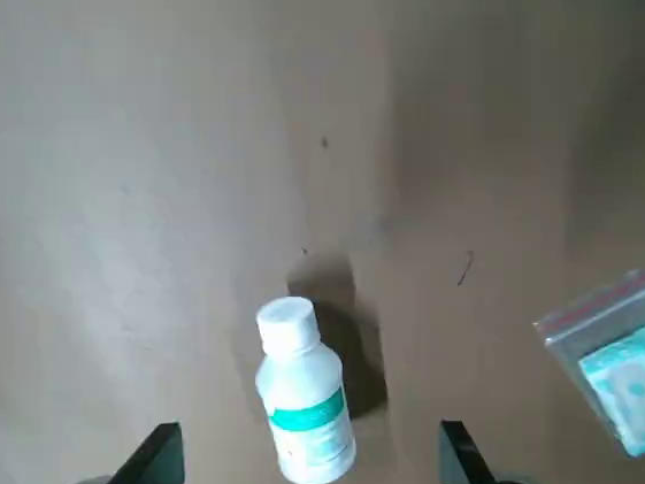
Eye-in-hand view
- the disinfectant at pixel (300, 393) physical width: 4.3 cm
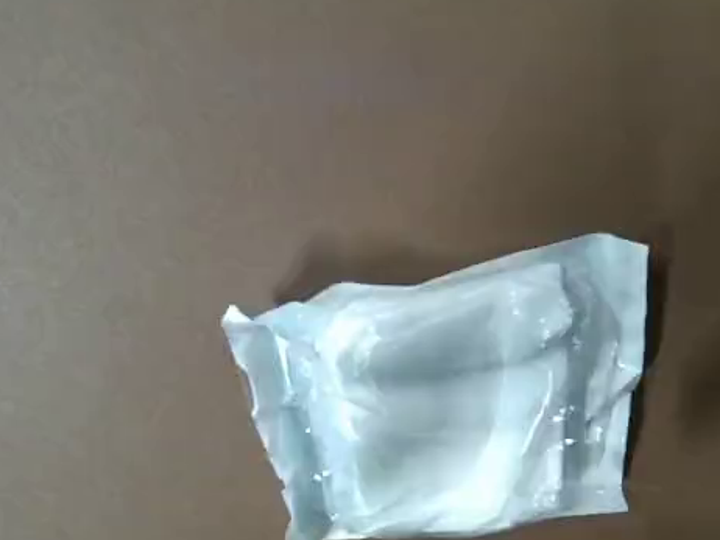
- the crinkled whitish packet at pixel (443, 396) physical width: 11.1 cm
